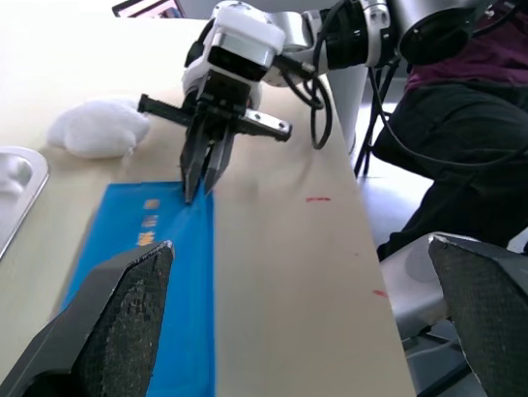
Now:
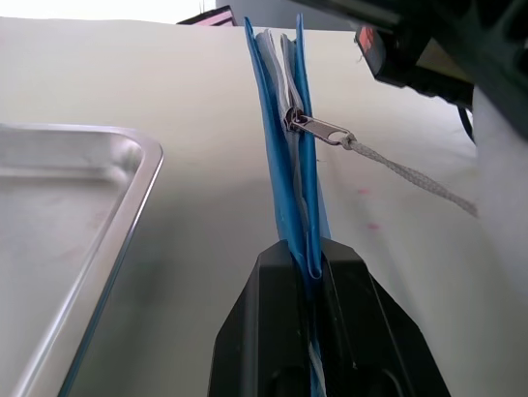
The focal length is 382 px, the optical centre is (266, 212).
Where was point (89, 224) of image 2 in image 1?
out of view
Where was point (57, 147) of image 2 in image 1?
out of view
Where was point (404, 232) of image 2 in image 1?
[231, 230]
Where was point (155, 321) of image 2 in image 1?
[28, 305]
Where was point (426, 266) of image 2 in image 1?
[235, 257]
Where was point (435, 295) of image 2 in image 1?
[232, 279]
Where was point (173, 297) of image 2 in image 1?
[45, 287]
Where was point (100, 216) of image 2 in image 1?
out of view
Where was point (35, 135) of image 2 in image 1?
out of view
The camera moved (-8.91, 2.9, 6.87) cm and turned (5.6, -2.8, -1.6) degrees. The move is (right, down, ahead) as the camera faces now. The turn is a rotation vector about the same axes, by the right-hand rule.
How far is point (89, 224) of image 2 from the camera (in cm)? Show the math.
Same point in image 1: out of view, so can't triangulate
Depth by eye ≈ 21.2 cm
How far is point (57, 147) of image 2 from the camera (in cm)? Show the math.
Same point in image 1: out of view, so can't triangulate
Depth by eye ≈ 24.3 cm
